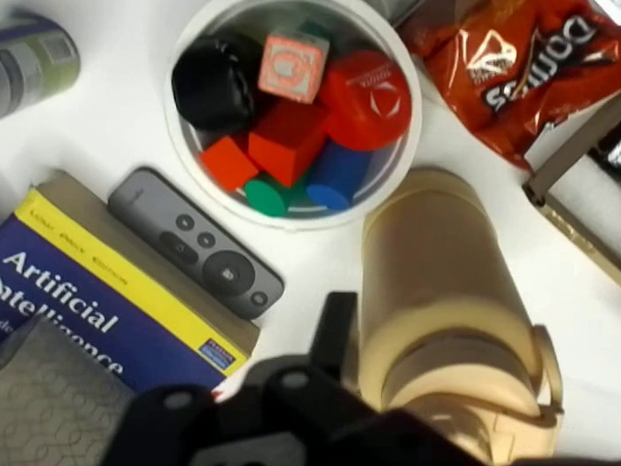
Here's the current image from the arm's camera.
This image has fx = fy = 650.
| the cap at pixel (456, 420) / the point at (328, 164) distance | 21 cm |
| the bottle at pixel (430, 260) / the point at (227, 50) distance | 16 cm |
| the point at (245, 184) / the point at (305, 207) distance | 4 cm |
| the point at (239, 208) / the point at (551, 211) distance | 21 cm |
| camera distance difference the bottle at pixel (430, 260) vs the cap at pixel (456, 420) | 8 cm |
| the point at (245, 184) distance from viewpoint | 42 cm |
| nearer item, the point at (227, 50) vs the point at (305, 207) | the point at (227, 50) |
